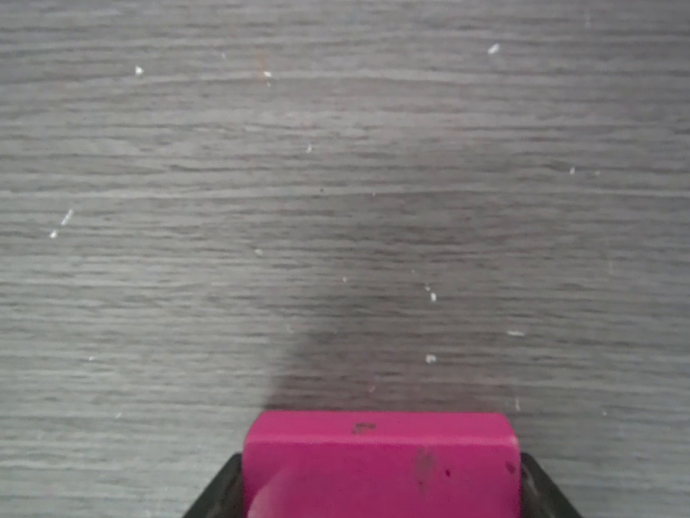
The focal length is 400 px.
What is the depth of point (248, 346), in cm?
9.9
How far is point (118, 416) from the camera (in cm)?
10.2
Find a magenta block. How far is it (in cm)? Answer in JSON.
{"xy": [372, 492], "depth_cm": 8.2}
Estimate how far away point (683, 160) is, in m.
0.093
